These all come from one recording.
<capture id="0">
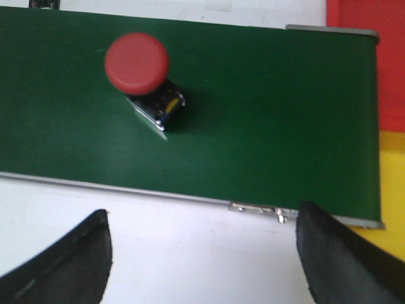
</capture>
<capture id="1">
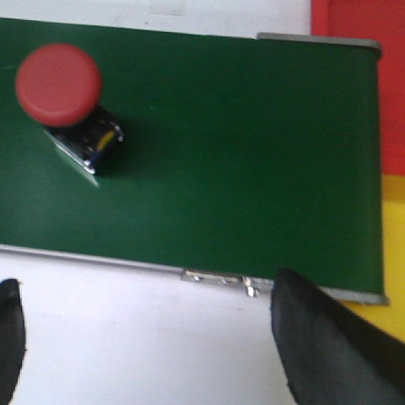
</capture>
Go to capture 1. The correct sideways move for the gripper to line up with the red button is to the left.
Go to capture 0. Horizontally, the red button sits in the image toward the left.
